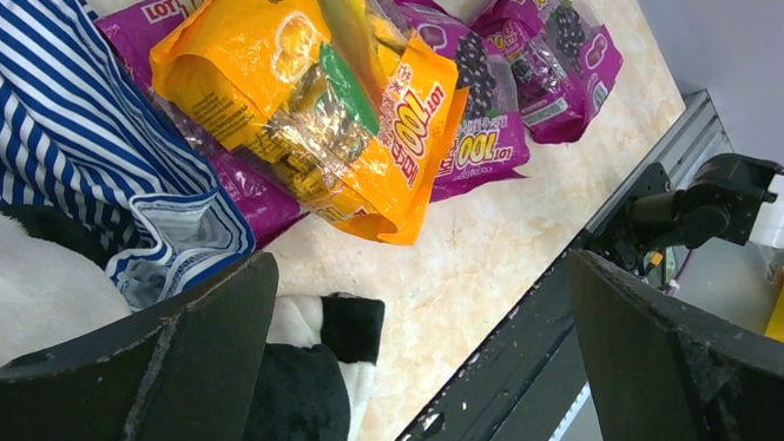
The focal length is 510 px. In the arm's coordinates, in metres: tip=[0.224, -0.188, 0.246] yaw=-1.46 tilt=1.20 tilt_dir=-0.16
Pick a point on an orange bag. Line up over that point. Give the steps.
Orange bag: pixel (314, 74)
Spot straight below the gripper: (228, 292)
Offset right in the image ≈ 0.004 m
Offset up in the image ≈ 0.106 m
Image right, in the arm's axes = (cos(yaw), sin(yaw)) = (cos(-1.46), sin(-1.46)) = (0.111, -0.994)
Image up, in the arm's axes = (-sin(yaw), cos(yaw)) = (0.994, 0.111)
Move = offset right * image right + offset up * image up = 0.004 * (0.111, -0.994) + 0.106 * (0.994, 0.111) = (0.106, 0.008) m
Target = tip + move = (0.224, -0.188) + (0.106, 0.008) = (0.330, -0.180) m
Length of the move = sqrt(0.106^2 + 0.008^2) = 0.106 m
Already lined up (within 0.02 m)? 0.106 >= 0.02, so no
